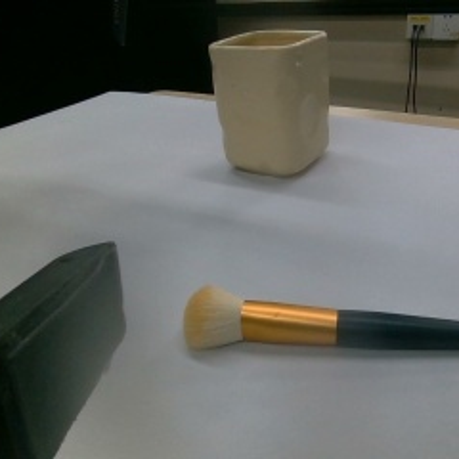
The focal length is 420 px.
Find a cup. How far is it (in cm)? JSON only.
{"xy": [268, 62], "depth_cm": 30.9}
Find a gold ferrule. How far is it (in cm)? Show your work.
Location: (274, 322)
Edge pixels: (242, 319), (336, 328)
Size in pixels = sqrt((336 - 242)^2 + (328 - 319)^2) = 94 px
Real size ≈ 4.5 cm
Depth = focal length * real size / size in pixels = 420 * 4.5 / 94 = 20.1 cm
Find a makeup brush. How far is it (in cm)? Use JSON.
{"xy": [224, 320], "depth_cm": 19.9}
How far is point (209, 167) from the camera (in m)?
0.398
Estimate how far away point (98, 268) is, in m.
0.080
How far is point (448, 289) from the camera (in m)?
0.229
